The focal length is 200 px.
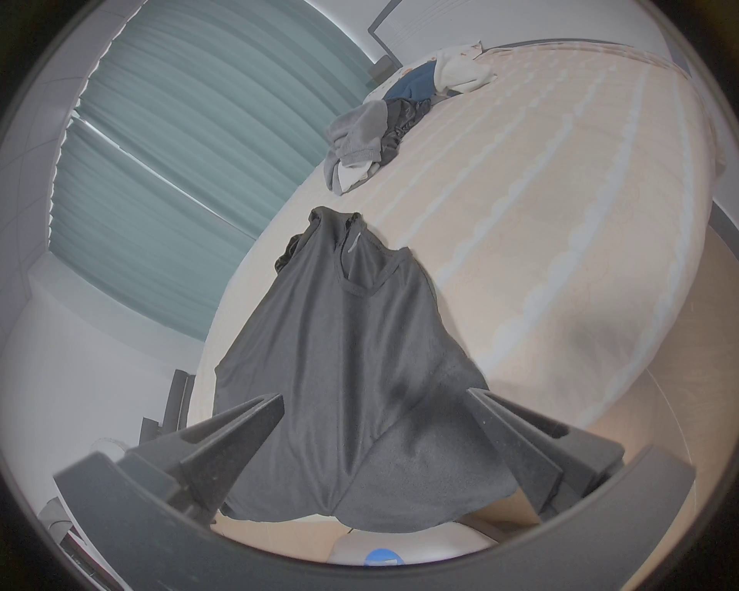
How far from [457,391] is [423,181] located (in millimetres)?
261

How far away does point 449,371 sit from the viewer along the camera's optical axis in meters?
0.122

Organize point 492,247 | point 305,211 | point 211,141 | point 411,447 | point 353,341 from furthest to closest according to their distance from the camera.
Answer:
1. point 211,141
2. point 305,211
3. point 353,341
4. point 492,247
5. point 411,447

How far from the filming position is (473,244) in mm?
157

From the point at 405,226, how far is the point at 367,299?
0.101m

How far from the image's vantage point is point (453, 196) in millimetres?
198

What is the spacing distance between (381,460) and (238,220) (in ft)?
6.040

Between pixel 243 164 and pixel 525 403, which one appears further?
pixel 243 164

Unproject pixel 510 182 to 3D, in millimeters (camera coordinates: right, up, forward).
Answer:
(139, 110, 154)

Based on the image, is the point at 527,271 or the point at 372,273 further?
the point at 372,273

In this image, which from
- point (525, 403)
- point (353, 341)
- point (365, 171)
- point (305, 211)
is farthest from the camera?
point (305, 211)

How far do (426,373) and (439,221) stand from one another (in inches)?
5.92

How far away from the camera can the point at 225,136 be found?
38.95 inches

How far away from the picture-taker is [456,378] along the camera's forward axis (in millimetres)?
117

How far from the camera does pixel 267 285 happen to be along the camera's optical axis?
506 mm

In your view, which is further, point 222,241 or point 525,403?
point 222,241

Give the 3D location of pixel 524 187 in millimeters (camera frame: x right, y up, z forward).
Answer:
(144, 100, 141)

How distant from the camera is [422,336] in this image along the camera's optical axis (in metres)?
0.145

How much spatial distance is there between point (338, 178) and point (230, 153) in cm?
136.9

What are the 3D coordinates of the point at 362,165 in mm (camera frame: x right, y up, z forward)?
(-14, 266, 365)

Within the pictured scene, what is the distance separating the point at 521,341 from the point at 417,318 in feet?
0.252

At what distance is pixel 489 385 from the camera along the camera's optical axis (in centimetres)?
10.5

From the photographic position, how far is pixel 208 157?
1.028m
